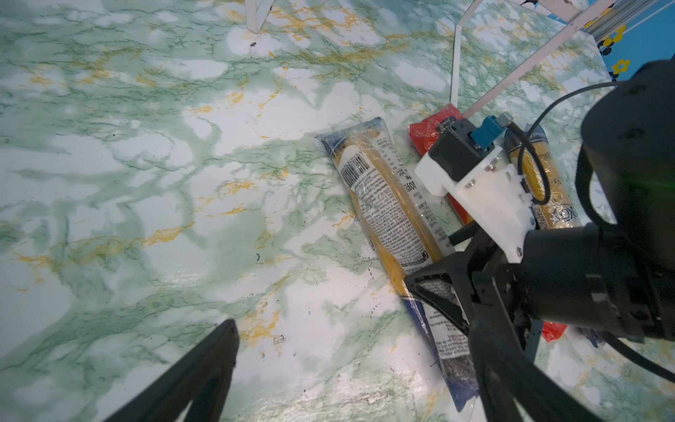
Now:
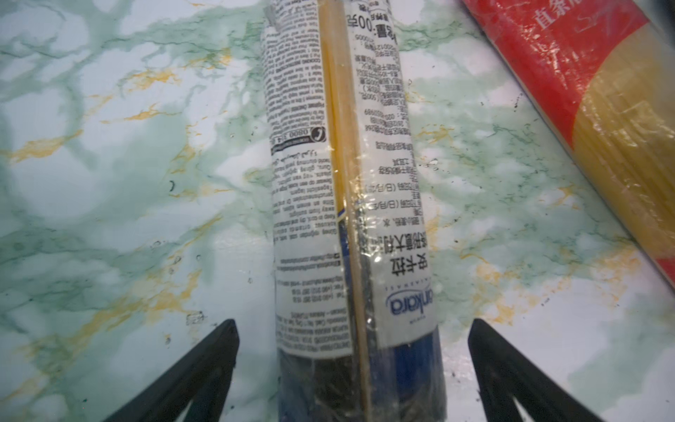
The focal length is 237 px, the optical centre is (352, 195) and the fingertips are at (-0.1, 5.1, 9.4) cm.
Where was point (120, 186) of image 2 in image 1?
[224, 259]
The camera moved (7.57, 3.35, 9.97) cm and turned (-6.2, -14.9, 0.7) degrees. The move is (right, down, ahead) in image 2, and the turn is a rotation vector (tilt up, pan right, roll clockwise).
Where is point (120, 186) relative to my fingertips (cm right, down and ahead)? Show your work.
Same point in image 1: (224, 259)
Lens distortion: small
Without the rotation = (224, 259) rotated by (6.2, 14.9, -0.7) degrees = (298, 228)
Shift in x = 298 − 120 = 178 px
Pixels from centre = 298 − 352 = -54 px
Depth = (focal length × move right − pixels from centre × move ahead) / shift = (237 × 7.57 − (-54) × 9.97) / 178 = (1794.09 − (-538.38)) / 178 = 2332.47 / 178 = 13.1 cm
Right of the camera = (x − centre x) × depth / focal length = (120 − 352) × 13.1 / 237 = -12.8 cm
Down from the camera = (y − centre y) × depth / focal length = (186 − 195) × 13.1 / 237 = -0.5 cm
Offset = (right, down, depth) − fingertips = (-12.8, -0.5, 13.1) − (-0.1, 5.1, 9.4) = (-12.7, -5.6, 3.7) cm
Between the fingers? no
